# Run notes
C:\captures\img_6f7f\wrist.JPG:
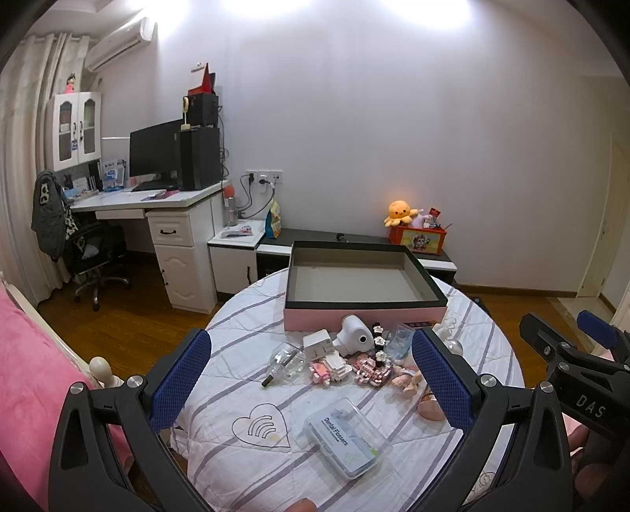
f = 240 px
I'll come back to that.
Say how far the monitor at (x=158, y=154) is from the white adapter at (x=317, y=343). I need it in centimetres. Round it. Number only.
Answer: 169
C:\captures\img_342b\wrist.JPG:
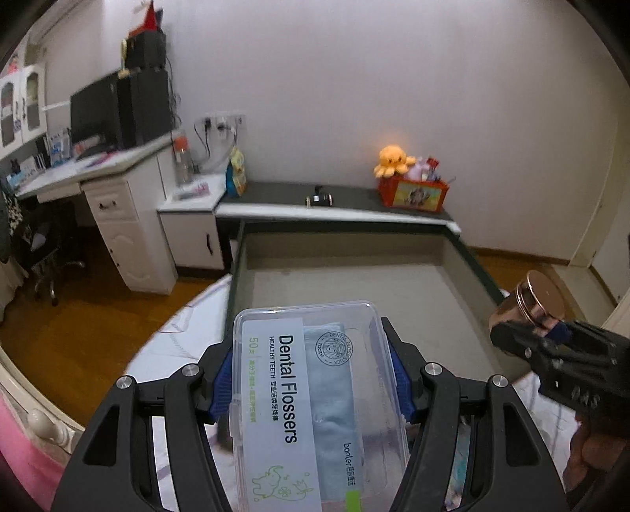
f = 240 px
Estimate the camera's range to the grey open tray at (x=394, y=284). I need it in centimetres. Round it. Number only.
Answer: 29
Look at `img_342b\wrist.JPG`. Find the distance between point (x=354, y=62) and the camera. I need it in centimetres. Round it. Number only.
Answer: 87
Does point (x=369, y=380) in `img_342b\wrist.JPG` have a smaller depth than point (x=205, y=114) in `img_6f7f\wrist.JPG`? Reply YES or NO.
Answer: YES.
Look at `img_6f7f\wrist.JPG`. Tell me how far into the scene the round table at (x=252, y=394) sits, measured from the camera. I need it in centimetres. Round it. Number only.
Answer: 27
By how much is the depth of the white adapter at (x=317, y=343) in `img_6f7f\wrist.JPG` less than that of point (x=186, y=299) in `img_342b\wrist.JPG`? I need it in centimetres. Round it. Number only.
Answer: 81
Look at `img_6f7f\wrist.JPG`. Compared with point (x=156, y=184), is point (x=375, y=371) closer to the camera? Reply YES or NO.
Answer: YES.
